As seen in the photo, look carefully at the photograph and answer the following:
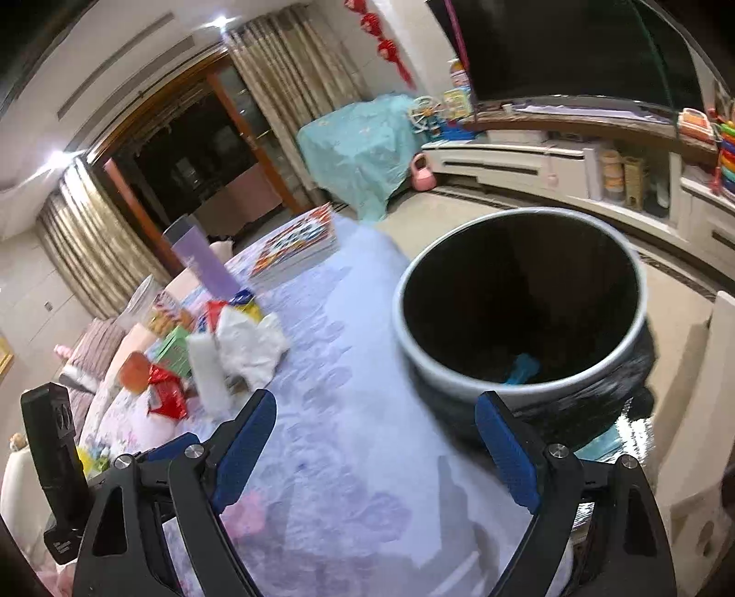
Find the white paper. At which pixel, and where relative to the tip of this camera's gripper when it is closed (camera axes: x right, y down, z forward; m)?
[248,340], offset (-0.123, -0.012, 0.128)

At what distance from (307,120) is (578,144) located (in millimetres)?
2280

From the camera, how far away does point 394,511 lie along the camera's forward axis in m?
0.132

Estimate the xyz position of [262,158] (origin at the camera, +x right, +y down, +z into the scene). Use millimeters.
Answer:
(-1082, -1525, 2293)

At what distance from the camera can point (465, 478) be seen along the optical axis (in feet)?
0.456

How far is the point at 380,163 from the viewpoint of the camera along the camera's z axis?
1.659 metres

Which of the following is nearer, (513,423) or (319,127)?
(513,423)

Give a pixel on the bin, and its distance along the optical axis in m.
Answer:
(401, 317), 0.211 m

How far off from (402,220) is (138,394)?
1.598 metres

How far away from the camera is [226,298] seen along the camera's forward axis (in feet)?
1.657

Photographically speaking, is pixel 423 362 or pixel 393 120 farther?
pixel 393 120

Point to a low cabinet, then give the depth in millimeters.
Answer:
(506, 161), 1091 millimeters

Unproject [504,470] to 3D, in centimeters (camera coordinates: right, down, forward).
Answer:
(4.4, 5.2, 7.7)

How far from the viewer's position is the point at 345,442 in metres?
0.183

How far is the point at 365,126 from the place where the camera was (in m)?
1.699

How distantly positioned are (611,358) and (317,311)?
284mm

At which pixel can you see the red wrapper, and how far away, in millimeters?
[168,391], 286 millimeters

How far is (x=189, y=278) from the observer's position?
168.6cm

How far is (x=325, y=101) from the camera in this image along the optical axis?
6.858 ft

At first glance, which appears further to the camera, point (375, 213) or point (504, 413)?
point (375, 213)

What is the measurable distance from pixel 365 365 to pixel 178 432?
0.929 feet
